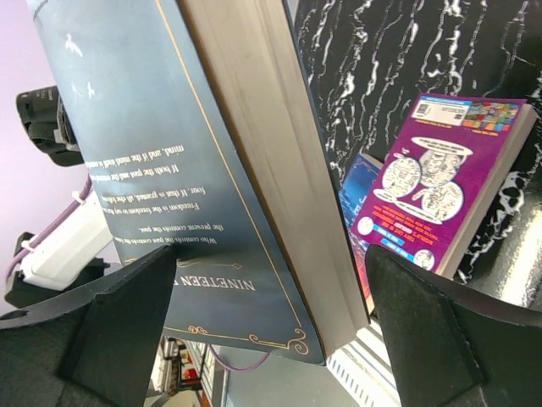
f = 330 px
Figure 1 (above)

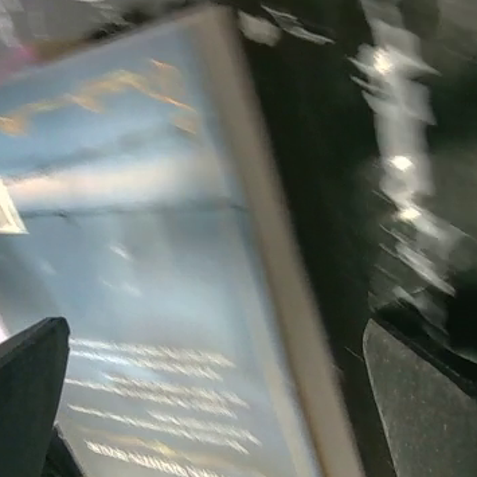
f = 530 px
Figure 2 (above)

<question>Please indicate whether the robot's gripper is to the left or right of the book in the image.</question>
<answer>right</answer>
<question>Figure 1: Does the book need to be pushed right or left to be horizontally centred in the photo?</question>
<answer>left</answer>
